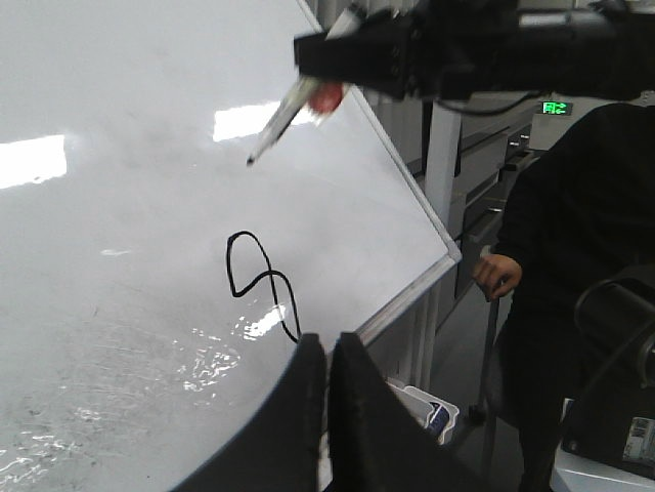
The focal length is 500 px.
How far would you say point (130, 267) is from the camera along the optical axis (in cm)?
36.2

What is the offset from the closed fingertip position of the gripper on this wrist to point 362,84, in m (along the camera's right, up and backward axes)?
(0.023, 0.126, -0.217)

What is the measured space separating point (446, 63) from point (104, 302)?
273 millimetres

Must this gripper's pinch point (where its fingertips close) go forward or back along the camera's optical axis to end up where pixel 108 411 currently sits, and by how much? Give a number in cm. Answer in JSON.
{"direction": "forward", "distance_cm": 19.3}

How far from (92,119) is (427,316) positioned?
55.0 centimetres

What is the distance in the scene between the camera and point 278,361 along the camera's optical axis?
417 mm

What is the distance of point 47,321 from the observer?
1.011 feet

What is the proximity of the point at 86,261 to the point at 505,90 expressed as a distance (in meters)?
0.305

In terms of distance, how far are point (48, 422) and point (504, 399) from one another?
1068 millimetres

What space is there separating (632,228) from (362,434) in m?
1.206

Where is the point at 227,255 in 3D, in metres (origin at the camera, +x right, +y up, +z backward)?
(-0.085, -0.026, -0.428)

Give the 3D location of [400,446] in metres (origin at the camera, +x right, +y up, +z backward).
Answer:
(0.010, -0.031, -0.070)

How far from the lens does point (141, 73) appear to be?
1.469ft

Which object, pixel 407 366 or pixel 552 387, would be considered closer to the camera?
pixel 407 366

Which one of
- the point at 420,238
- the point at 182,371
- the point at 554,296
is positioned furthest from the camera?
the point at 554,296

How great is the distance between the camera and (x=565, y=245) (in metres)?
1.169

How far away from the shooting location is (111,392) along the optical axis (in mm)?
316

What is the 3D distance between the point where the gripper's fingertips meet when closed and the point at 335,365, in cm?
2.1

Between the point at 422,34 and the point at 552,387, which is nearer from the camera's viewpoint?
the point at 422,34

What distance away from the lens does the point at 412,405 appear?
2.118ft

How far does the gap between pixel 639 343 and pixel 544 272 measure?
80.5 centimetres

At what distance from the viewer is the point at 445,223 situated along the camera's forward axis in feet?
2.419

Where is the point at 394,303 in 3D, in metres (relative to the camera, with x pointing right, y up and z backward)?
(0.074, -0.087, -0.561)

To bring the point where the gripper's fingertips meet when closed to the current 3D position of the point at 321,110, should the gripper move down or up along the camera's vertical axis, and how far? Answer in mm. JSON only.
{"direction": "up", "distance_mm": 115}

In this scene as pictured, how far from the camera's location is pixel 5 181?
1.070 feet

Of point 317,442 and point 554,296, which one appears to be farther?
point 554,296

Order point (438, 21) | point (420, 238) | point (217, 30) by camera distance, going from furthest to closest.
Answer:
point (420, 238) > point (217, 30) > point (438, 21)
